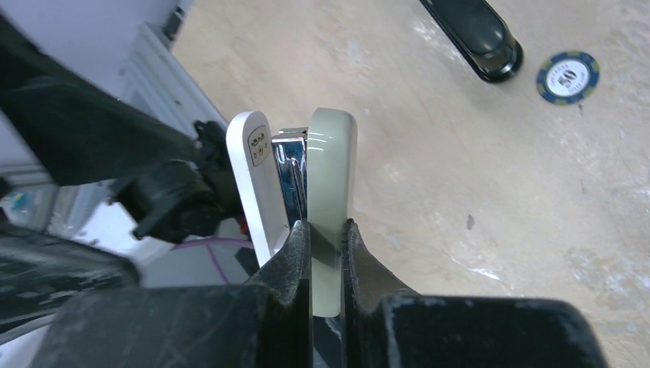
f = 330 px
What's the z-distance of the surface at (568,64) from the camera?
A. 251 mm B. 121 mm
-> A
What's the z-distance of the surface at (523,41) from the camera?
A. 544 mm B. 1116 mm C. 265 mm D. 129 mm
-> C
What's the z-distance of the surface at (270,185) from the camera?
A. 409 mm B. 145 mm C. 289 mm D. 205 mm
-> B
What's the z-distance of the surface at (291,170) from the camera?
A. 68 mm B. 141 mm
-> B
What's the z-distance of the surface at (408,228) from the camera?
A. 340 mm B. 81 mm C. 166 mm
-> A
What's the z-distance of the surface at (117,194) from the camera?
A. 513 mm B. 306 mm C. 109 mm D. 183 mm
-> B
